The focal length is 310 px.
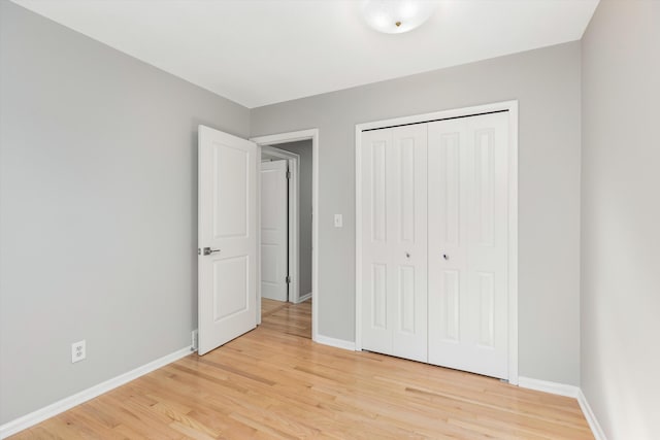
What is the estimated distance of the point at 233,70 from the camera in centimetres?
259

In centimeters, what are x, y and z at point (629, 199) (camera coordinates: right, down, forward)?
(131, -9, 136)

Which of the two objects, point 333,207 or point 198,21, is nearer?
point 198,21

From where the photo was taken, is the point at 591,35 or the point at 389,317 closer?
the point at 591,35

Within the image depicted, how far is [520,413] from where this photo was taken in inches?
75.7

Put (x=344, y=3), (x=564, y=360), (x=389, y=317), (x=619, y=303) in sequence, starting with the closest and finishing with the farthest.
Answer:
(x=619, y=303)
(x=344, y=3)
(x=564, y=360)
(x=389, y=317)

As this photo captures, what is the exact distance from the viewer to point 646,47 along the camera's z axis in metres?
1.21

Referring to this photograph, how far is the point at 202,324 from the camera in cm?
273

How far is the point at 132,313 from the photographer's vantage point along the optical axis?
2357 mm

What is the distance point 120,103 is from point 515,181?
2927 mm

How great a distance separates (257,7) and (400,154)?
1.49 metres

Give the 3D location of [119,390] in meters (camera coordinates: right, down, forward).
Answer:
(-1.49, 1.20, 2.19)

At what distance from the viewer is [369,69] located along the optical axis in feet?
8.33

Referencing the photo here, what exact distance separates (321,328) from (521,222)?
197cm

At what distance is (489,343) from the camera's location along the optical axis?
2354 millimetres

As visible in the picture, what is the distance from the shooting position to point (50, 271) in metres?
1.90

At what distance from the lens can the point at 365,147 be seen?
2.82 m

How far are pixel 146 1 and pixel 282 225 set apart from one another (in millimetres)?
3050

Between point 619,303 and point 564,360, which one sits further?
point 564,360

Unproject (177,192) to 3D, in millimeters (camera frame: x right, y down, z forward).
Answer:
(-1323, -242, 2707)

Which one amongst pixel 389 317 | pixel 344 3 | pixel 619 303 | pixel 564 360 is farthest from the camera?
pixel 389 317

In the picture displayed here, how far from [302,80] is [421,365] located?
263 cm

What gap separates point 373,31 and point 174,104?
69.4 inches
